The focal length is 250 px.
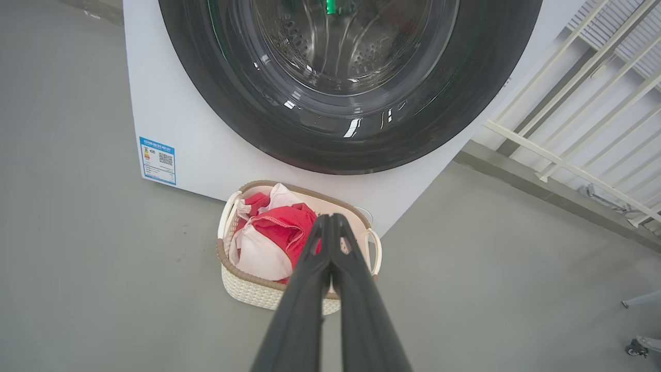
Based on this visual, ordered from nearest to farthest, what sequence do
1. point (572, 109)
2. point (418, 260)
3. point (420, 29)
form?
point (420, 29) → point (418, 260) → point (572, 109)

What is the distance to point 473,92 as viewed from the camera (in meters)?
0.38

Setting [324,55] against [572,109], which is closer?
[324,55]

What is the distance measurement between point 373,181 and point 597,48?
1.62 metres

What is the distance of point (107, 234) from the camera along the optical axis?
0.50 meters

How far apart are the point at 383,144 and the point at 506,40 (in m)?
0.23

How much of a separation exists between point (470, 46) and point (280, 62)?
30.4 cm

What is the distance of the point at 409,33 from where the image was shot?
39.3 centimetres

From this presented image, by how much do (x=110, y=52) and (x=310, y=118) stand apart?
1.03 m

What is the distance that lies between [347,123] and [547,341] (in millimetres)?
952

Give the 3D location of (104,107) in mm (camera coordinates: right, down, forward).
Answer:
(-689, -273, 730)

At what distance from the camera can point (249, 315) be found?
0.50 metres

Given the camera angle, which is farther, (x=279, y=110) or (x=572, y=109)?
(x=572, y=109)

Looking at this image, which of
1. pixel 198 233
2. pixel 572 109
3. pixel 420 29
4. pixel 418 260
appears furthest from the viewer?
pixel 572 109

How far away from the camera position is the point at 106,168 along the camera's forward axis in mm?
601

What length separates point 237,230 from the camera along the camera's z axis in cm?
50.9

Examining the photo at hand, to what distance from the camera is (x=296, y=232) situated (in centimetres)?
47.6

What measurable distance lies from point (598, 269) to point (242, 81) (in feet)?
6.32

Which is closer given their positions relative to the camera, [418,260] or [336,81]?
[336,81]

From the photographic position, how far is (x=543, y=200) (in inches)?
67.16

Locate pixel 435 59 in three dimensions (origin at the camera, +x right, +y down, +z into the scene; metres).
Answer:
(0.163, -0.216, 0.388)

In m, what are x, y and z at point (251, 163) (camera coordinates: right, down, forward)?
(-0.176, -0.075, 0.550)

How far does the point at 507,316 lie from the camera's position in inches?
30.94
